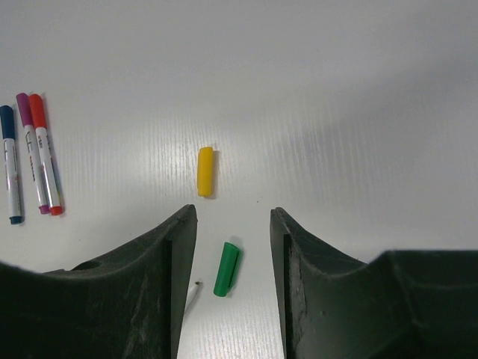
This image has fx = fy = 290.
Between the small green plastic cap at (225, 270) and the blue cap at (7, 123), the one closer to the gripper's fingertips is the small green plastic cap.
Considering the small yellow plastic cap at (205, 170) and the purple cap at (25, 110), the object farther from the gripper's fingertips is the purple cap.
